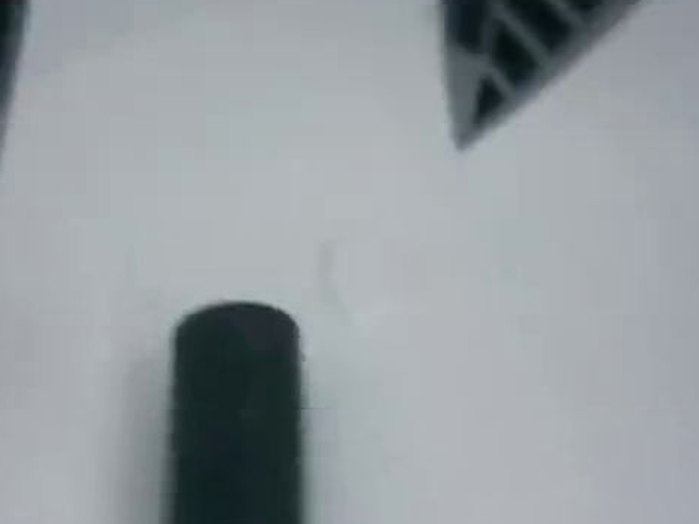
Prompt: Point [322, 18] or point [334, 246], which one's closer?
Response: Point [322, 18].

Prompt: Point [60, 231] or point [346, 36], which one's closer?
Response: Point [346, 36].

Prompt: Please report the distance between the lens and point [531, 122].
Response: Around 192 millimeters.

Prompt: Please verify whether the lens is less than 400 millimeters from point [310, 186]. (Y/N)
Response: Y.

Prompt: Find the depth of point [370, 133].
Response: Around 192 millimeters.

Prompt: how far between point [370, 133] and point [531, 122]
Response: Around 44 millimeters.

